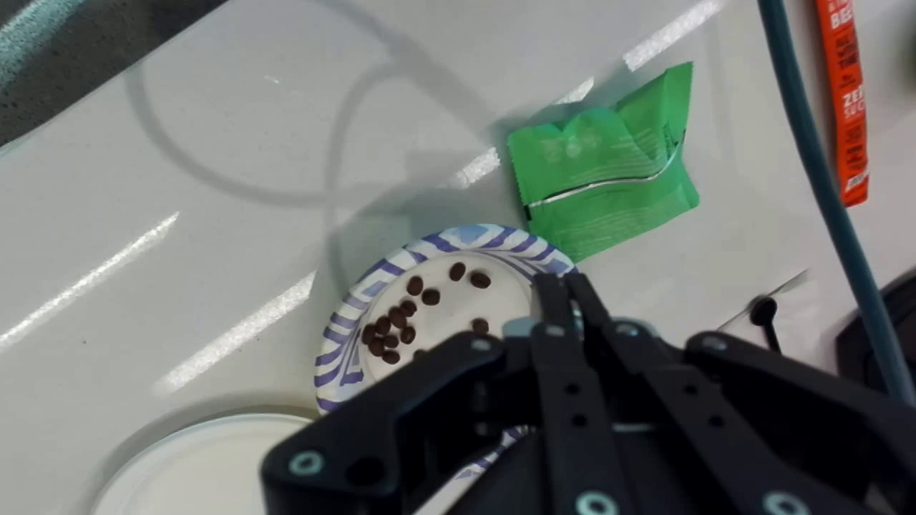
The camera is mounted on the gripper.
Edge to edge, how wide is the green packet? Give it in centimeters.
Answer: Somewhere near 9 centimeters.
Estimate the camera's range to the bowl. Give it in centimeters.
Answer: Roughly 24 centimeters.
